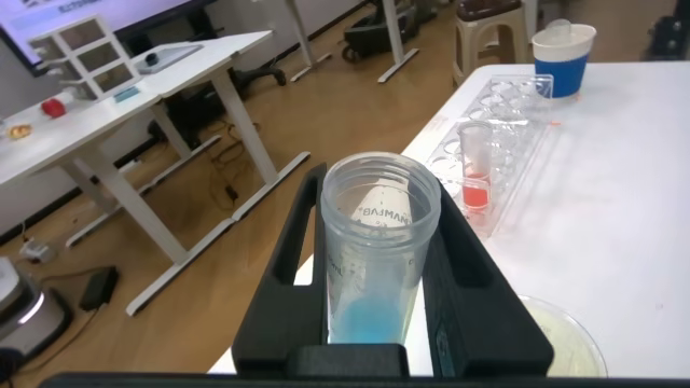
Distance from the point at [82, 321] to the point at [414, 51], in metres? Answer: 2.76 m
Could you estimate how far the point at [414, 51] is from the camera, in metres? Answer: 2.81 m
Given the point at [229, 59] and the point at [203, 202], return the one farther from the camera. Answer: the point at [203, 202]
